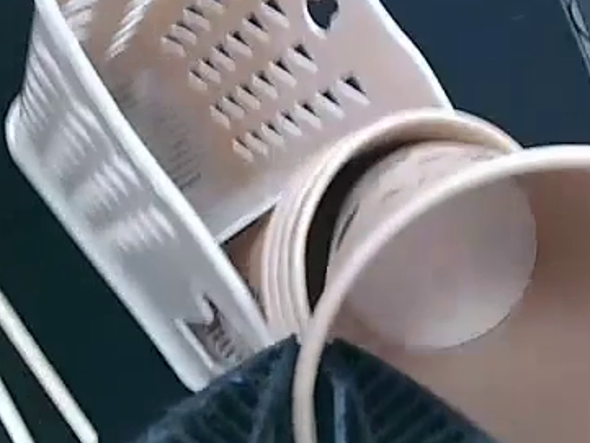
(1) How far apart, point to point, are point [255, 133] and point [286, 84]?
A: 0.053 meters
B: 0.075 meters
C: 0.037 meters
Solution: C
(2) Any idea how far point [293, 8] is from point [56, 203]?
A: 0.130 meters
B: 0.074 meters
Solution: A
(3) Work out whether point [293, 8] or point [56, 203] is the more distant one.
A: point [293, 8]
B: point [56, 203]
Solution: B
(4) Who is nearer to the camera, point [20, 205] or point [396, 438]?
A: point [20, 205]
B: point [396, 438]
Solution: B
